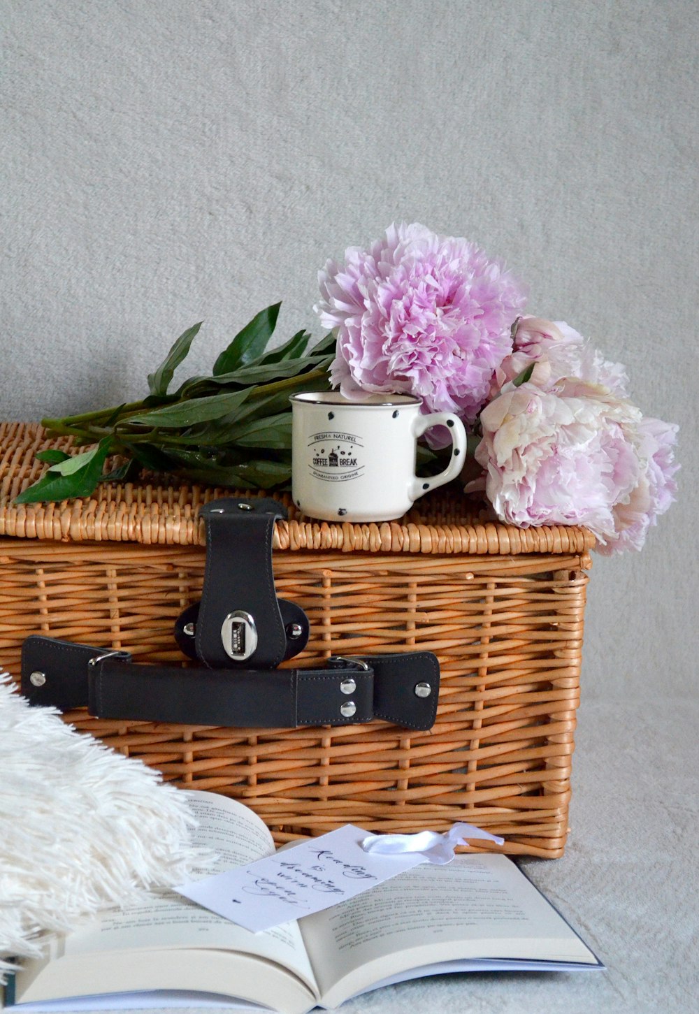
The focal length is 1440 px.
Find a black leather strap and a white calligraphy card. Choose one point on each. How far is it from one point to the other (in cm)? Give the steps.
Black leather strap: pixel (231, 690), depth ~ 85.0 cm
White calligraphy card: pixel (297, 879), depth ~ 82.0 cm
Difference in the image plane ~ 11.1 cm
Depth difference = 85.0 - 82.0 = 3.0 cm
Straight-line distance = sqrt(difference in the image plane**2 + depth difference**2) = sqrt(11.1**2 + 3.0**2) = 11.5 cm
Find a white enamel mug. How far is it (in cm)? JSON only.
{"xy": [363, 454], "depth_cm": 84.3}
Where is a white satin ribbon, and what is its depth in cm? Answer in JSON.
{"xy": [427, 843], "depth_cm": 87.8}
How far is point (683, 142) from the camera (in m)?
1.155
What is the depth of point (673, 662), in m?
1.233
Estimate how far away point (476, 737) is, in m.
0.889
